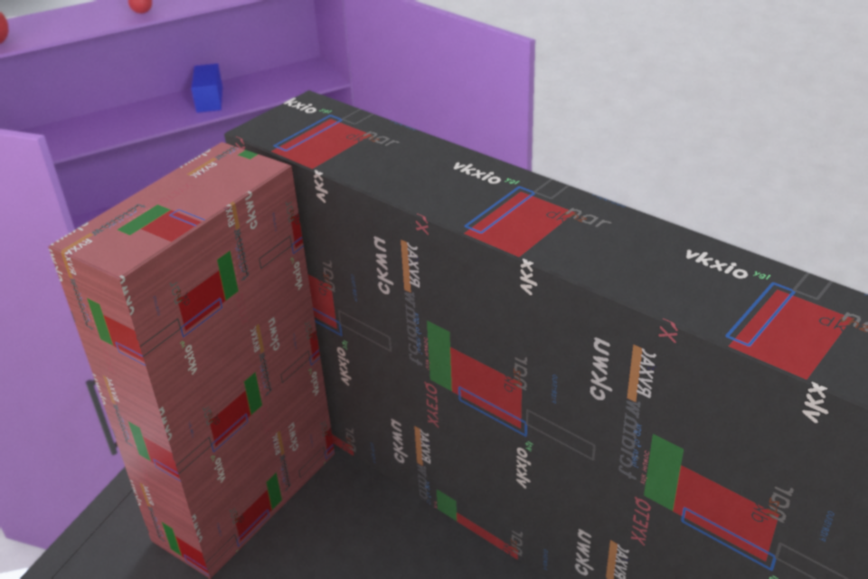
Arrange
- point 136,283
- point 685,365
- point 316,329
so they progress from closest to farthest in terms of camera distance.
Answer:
1. point 685,365
2. point 136,283
3. point 316,329

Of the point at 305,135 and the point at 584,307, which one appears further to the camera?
the point at 305,135

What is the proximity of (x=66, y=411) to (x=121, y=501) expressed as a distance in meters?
1.28

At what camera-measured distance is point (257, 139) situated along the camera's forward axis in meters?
0.41

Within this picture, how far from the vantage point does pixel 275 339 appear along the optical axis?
1.369 feet

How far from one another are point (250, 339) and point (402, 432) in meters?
0.09

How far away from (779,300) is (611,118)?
10.546 feet

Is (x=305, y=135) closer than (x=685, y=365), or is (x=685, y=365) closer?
(x=685, y=365)

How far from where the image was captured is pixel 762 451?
0.30 m

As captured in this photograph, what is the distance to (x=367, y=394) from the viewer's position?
1.478ft

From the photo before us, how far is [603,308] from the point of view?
0.32 meters

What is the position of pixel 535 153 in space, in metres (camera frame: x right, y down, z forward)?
(0.349, -0.466, 3.245)

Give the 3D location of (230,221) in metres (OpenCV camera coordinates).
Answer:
(-0.079, -0.027, 0.368)

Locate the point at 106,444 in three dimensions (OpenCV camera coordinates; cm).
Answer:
(-58.1, 27.5, 167.9)

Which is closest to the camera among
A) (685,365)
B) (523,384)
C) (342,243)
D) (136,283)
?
(685,365)

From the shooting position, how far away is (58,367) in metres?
1.59

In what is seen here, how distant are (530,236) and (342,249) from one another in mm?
94

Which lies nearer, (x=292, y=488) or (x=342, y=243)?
(x=342, y=243)

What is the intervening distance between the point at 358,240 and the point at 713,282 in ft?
0.48

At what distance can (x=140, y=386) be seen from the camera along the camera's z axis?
0.37 meters

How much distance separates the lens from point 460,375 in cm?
39.3

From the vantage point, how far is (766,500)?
314mm

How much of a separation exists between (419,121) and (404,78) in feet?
0.28
